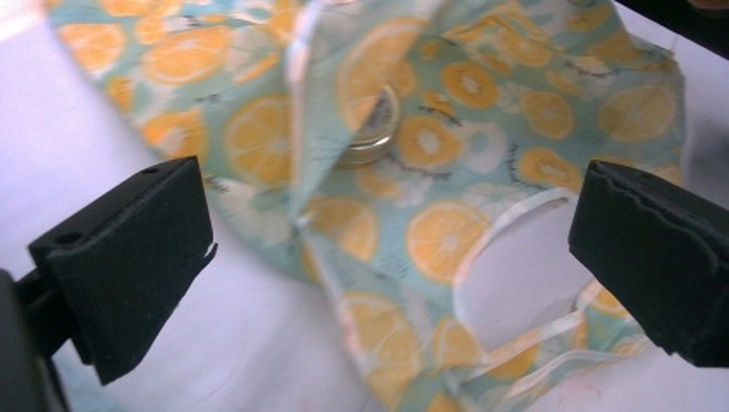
- camera to the point at (318, 393) distance pls
Report lengths in cm.
- roughly 18.0 centimetres
- camera to the point at (444, 57) distance pls
Report lengths in cm.
- roughly 30.8 centimetres
- camera to the point at (205, 36) distance pls
Report lengths in cm.
- roughly 19.7 centimetres
- camera to the point at (698, 277) distance pls
Report lengths in cm.
- roughly 6.1 centimetres
- camera to the point at (628, 55) distance pls
Report lengths in cm.
- roughly 30.1 centimetres
- camera to the point at (128, 337) distance pls
Report lengths in cm.
- roughly 6.4 centimetres
- camera to the point at (312, 172) distance pls
Report lengths in cm.
- roughly 15.5 centimetres
- I'm wondering how far the point at (205, 36) is from the point at (628, 55). Report lengths in cm.
- roughly 31.8 centimetres
